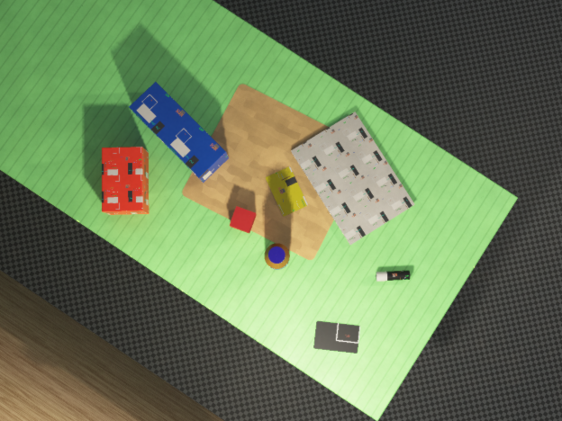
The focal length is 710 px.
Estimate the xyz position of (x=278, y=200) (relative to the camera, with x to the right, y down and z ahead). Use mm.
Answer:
(-4, -20, 1406)

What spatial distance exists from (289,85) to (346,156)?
7.31 inches

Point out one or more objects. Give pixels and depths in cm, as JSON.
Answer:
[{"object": "bottle", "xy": [276, 256], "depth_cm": 126.7}, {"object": "card", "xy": [286, 191], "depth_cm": 140.8}, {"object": "book", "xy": [352, 178], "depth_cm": 140.1}]

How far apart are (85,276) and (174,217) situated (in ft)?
2.450

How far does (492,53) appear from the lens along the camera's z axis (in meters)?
2.104

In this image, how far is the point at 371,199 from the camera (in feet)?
4.581

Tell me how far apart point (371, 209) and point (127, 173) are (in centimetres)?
47.2

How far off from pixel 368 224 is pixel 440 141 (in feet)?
2.565

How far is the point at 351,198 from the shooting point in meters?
1.397

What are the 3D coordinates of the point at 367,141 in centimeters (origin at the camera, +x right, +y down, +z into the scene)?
(17.0, -13.6, 140.8)

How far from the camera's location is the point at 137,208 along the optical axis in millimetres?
1345

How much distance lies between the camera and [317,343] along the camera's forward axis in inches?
54.22

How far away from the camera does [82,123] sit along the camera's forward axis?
4.679 feet

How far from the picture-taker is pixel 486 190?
140.7 cm

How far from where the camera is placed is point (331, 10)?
2121 millimetres

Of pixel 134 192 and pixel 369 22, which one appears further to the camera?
pixel 369 22
